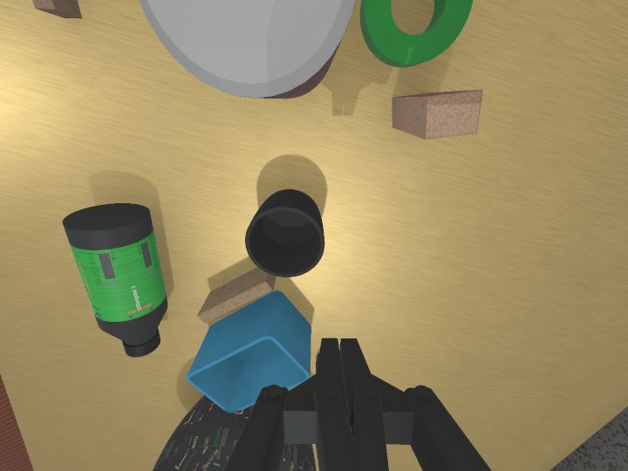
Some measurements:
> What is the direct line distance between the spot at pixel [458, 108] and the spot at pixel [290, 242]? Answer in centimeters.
15.6 centimeters
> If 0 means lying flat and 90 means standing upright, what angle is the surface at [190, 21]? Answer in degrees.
0°
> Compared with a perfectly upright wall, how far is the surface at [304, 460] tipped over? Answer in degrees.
3°
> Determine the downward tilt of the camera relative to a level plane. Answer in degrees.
64°
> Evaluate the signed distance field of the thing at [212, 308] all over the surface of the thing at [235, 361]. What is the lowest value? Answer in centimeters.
2.1 centimeters
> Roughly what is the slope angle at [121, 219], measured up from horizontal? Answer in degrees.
90°
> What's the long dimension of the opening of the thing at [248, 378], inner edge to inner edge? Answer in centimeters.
9.0 centimeters
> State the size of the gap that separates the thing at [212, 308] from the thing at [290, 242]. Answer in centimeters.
1.8 centimeters
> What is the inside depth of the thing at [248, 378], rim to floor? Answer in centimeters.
5.6 centimeters
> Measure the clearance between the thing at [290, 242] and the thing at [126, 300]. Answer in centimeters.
8.1 centimeters
